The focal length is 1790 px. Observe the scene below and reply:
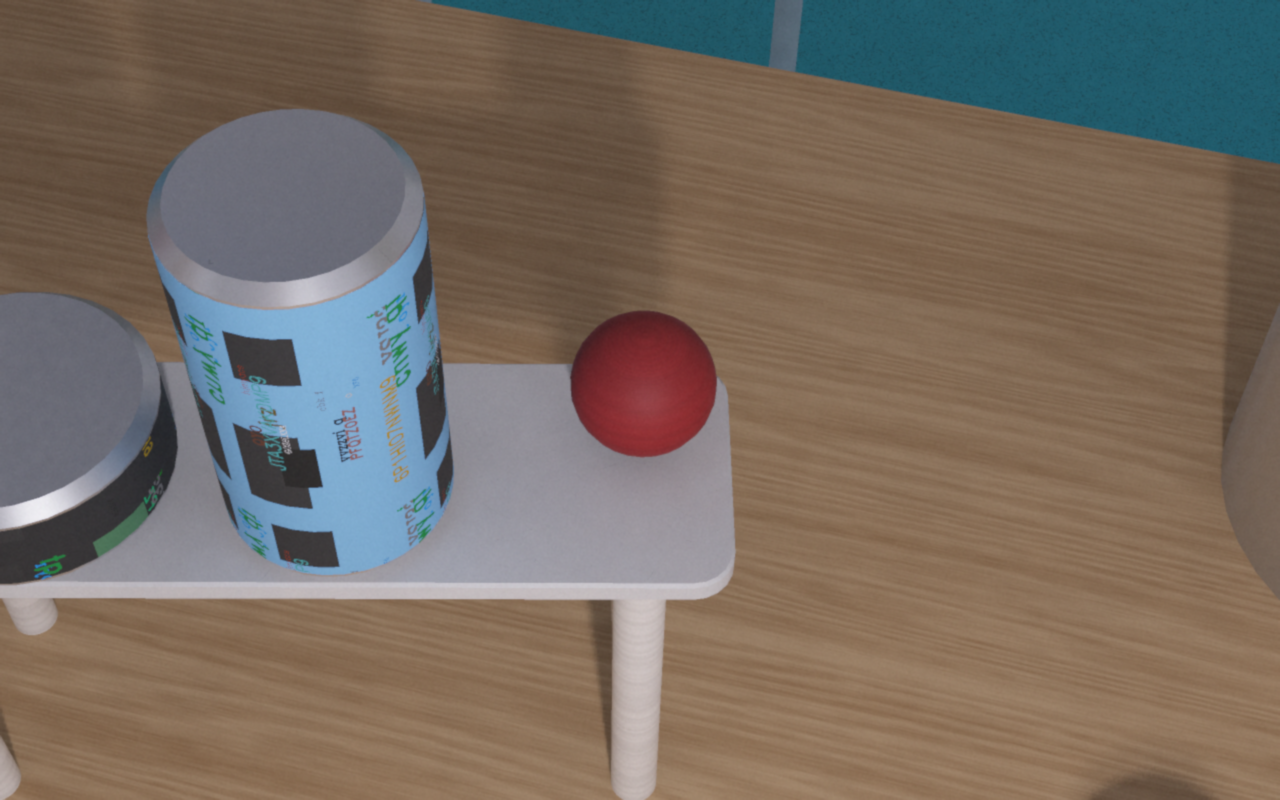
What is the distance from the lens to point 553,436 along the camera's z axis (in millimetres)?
537

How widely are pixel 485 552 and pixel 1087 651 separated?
10.06 inches

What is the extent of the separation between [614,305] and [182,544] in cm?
28.2

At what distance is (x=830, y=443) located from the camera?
710 millimetres

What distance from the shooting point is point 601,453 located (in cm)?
53.3

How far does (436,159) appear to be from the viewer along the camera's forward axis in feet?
2.64

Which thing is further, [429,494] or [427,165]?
[427,165]

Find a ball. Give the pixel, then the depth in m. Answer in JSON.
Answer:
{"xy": [643, 383], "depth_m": 0.501}

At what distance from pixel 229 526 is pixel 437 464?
6.8cm

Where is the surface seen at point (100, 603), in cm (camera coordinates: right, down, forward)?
(-19.8, 7.5, 65.8)

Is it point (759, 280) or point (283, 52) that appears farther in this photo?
point (283, 52)

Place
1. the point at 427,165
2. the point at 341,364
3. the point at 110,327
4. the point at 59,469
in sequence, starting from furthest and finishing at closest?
the point at 427,165, the point at 110,327, the point at 59,469, the point at 341,364

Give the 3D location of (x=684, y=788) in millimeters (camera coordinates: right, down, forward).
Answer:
(15, 134, 617)

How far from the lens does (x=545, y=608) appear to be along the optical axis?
0.66m

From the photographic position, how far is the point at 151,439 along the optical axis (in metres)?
0.50

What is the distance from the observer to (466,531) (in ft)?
1.69

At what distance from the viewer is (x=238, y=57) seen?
2.771 ft

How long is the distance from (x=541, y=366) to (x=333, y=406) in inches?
4.76
